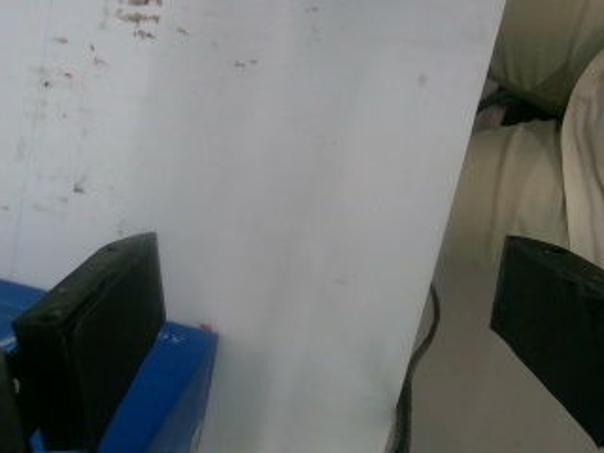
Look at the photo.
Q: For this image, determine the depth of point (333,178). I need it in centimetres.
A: about 28.5 centimetres
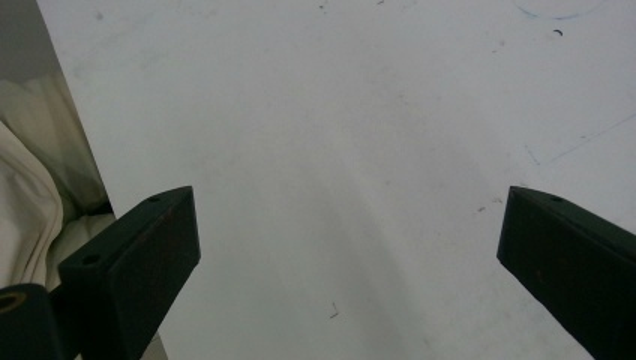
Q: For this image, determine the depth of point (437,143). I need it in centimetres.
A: about 20.3 centimetres
